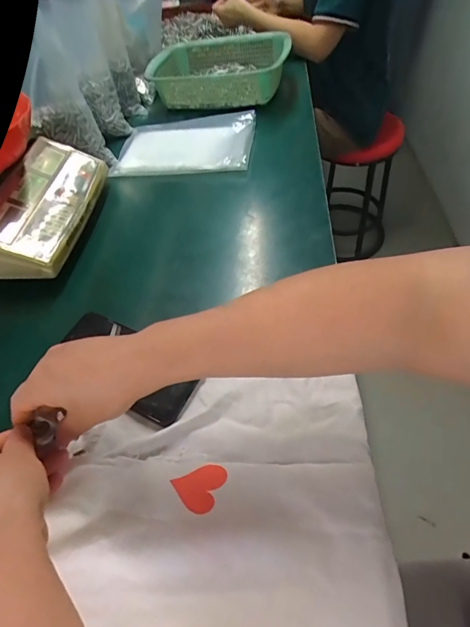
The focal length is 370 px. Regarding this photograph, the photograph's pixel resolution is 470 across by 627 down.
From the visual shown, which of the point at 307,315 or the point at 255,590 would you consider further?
the point at 255,590

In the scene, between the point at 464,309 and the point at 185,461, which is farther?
the point at 185,461

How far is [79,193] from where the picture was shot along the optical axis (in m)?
0.545

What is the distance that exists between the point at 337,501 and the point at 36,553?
219mm

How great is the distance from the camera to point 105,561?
28.4cm

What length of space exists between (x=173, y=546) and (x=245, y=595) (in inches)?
2.53

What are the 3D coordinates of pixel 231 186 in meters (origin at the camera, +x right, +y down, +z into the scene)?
(-0.005, -0.217, 0.628)

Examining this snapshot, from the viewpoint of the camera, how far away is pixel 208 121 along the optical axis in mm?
738

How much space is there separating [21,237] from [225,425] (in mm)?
356

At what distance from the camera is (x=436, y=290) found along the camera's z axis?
0.735 feet

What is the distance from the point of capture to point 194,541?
29.3cm

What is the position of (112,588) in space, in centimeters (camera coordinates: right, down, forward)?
(-9.2, 20.7, 27.7)

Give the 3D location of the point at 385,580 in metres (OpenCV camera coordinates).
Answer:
(0.111, 0.197, 0.272)

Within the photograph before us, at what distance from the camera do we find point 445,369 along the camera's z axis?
24.6 centimetres

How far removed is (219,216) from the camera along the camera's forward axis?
0.648 metres

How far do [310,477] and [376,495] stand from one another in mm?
55

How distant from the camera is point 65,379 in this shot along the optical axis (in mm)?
261

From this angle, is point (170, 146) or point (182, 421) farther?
point (170, 146)

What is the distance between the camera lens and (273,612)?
267mm

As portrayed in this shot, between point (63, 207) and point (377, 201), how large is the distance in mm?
1317

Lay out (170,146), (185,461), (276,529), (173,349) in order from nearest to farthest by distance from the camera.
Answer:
(173,349)
(276,529)
(185,461)
(170,146)

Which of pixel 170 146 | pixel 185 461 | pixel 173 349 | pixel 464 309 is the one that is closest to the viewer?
pixel 464 309

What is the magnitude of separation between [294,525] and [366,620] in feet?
0.241
